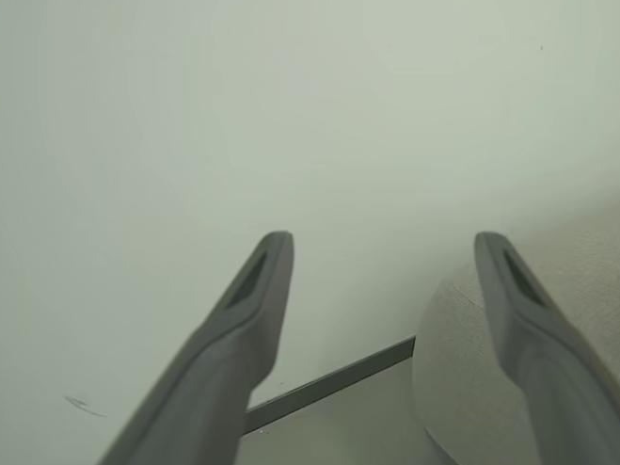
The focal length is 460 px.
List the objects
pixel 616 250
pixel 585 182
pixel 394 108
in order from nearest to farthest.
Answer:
pixel 616 250 < pixel 394 108 < pixel 585 182

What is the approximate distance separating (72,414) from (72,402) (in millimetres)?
21

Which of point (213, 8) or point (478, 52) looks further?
point (478, 52)

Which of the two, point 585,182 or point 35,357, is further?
point 585,182

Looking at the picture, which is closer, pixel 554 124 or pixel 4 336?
pixel 4 336

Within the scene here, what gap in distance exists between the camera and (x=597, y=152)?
1013 millimetres

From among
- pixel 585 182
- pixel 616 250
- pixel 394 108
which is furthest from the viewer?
pixel 585 182

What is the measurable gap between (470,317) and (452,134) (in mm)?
401

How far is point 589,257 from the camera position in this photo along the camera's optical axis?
55.7 centimetres

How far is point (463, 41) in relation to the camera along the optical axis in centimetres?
75.7

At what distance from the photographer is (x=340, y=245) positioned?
31.92 inches

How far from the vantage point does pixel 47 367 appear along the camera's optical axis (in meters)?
0.689

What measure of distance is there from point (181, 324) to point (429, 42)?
1.962 feet

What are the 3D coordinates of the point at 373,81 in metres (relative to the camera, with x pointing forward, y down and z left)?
(0.722, -0.242, -0.103)

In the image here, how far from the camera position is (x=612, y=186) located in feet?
3.566

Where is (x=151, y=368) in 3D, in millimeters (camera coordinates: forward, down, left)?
(748, 205, 233)

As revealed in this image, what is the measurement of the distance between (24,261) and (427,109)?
2.057ft

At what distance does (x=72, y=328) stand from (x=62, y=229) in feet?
0.470

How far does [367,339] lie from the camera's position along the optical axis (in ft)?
3.001

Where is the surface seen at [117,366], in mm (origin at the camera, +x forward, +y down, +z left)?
(728, 195, 275)

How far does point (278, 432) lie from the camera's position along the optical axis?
0.857 metres

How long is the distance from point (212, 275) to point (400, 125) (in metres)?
0.390

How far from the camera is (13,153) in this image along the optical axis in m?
0.587
